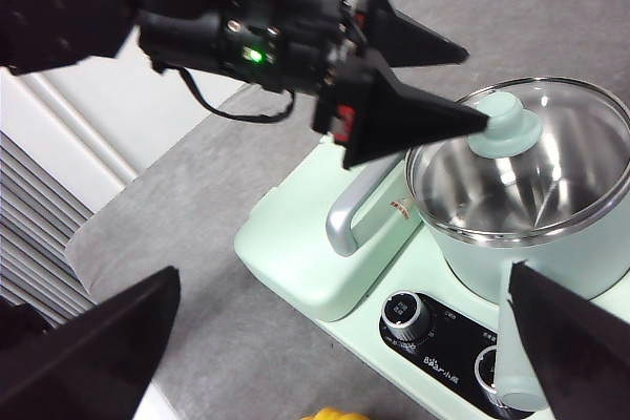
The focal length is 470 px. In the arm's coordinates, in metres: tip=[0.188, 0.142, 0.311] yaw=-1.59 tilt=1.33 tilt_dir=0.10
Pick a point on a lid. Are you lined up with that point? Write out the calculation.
Lid: pixel (557, 158)
Where the gripper would land if lowered vertically: below the picture
Error right in the picture ≈ 0.090 m
Error up in the picture ≈ 0.177 m
Picture right, in the arm's axes = (cos(yaw), sin(yaw)) = (cos(-1.59), sin(-1.59)) = (-0.019, -1.000)
Picture up, in the arm's axes = (-sin(yaw), cos(yaw)) = (1.000, -0.019)
Move = error right * picture right + error up * picture up = 0.090 * (-0.019, -1.000) + 0.177 * (1.000, -0.019) = (0.175, -0.093) m
New position = tip + move = (0.188, 0.142) + (0.175, -0.093) = (0.363, 0.049) m
Distance to move = sqrt(0.175^2 + (-0.093)^2) = 0.198 m
Lined up (within 0.02 m)? 0.198 >= 0.02, so no
